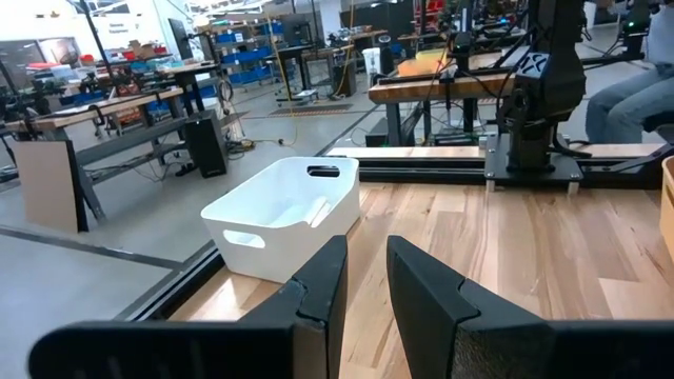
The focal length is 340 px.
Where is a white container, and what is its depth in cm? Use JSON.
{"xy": [289, 233], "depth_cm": 35.1}
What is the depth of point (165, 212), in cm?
278.3
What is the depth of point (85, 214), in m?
2.84
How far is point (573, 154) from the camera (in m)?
0.51
